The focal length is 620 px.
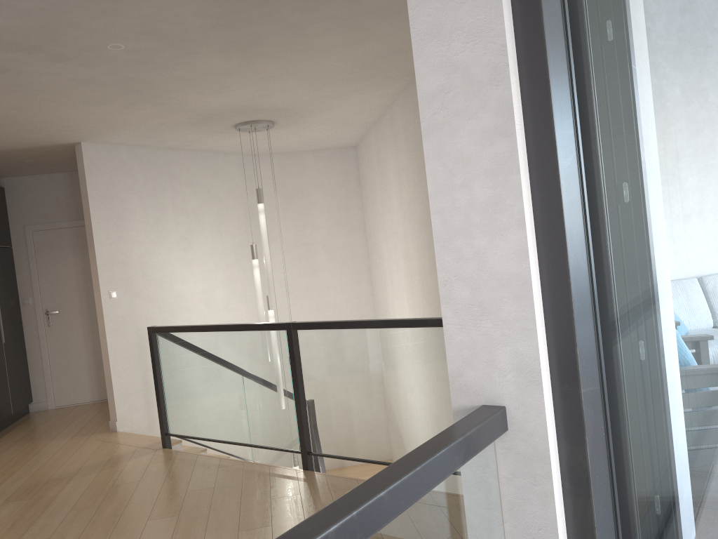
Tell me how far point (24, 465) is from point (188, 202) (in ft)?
9.66

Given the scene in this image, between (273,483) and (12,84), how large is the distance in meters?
3.00

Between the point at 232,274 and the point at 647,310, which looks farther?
the point at 232,274

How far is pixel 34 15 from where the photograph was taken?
2.92 meters

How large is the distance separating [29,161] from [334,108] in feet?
10.6

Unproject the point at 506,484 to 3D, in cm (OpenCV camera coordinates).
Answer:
(30, 43, 125)

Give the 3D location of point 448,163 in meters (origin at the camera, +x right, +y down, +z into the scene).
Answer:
(0.18, -0.21, 1.25)

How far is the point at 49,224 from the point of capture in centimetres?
717

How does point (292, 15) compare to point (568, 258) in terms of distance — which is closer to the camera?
point (568, 258)

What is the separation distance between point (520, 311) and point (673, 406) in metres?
0.35

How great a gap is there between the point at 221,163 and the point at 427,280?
10.3ft

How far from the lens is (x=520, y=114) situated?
119 centimetres

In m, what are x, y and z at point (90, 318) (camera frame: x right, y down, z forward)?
(-3.13, 0.57, 7.26)

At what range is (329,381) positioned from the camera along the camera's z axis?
4.02m

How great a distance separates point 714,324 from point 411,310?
470cm

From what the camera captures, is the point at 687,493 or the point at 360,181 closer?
the point at 687,493

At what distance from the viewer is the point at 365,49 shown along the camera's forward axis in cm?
398

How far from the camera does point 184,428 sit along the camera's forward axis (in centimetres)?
494

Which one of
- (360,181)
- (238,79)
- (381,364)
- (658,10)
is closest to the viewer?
(658,10)

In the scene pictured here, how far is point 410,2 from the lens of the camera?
4.16 ft

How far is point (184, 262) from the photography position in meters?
6.55

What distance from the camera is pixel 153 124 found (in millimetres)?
5353

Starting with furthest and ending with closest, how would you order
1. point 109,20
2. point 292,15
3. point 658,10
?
point 292,15
point 109,20
point 658,10
